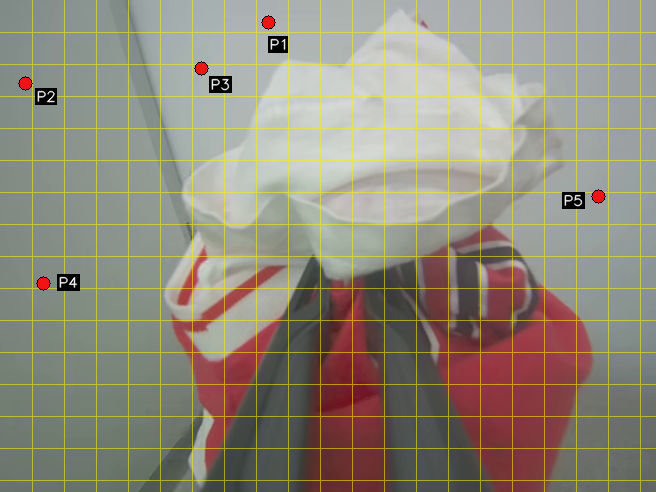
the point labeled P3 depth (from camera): 573 mm
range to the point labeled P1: 494 mm
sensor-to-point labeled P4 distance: 470 mm
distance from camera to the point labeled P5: 402 mm
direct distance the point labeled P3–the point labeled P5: 641 mm
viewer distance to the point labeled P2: 428 mm
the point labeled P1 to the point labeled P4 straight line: 480 mm
